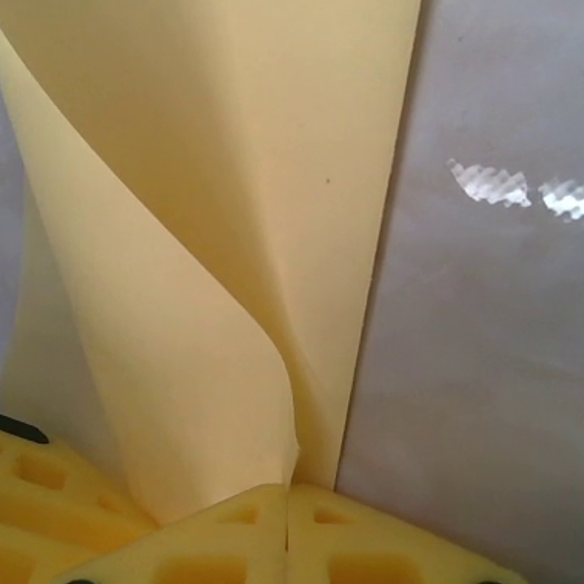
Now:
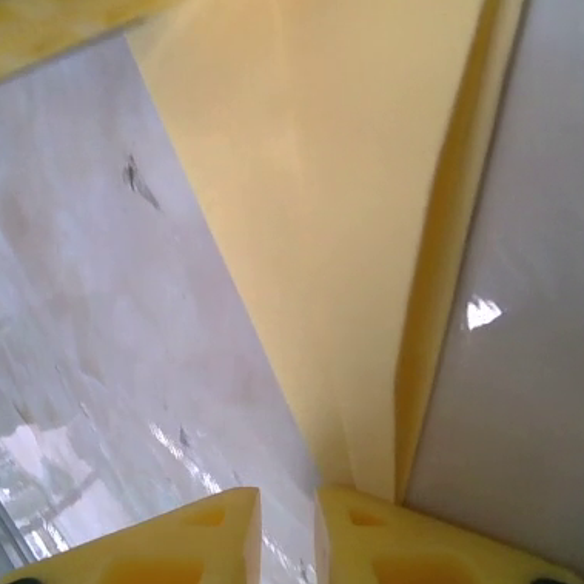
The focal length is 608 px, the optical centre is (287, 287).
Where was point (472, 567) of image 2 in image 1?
on the gripper
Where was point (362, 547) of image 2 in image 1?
on the gripper
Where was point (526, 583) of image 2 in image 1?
on the gripper
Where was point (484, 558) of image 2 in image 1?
on the gripper
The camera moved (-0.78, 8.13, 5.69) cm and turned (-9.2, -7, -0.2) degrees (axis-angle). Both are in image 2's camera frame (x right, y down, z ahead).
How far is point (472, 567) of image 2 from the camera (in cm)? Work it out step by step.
Match in image 1: it moves with the camera, so can't triangulate
Depth ≈ 6.7 cm
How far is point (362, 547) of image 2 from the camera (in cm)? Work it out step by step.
Match in image 1: it moves with the camera, so can't triangulate
Depth ≈ 7.0 cm
